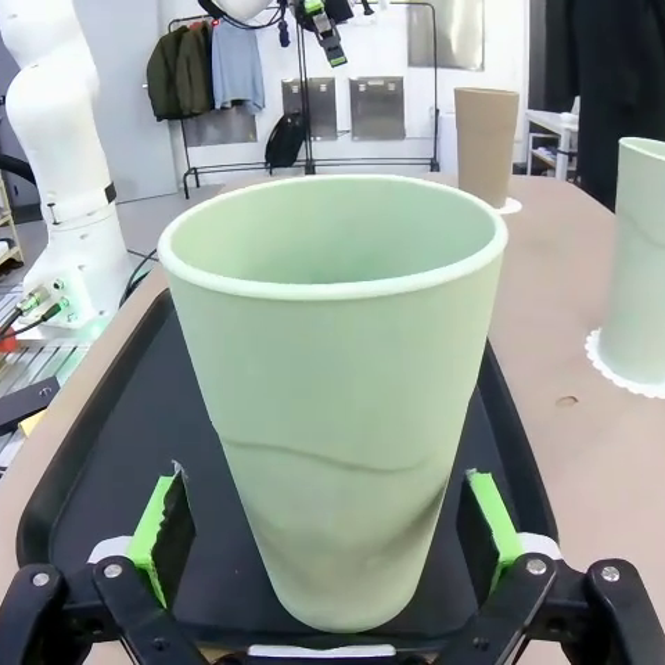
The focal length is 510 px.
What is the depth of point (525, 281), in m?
0.44
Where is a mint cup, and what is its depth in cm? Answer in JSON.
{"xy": [334, 297], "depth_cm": 9.0}
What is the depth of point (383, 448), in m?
0.12
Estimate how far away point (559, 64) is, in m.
3.08
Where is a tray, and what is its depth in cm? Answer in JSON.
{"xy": [143, 419], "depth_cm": 30.6}
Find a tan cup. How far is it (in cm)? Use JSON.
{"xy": [485, 111], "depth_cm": 54.0}
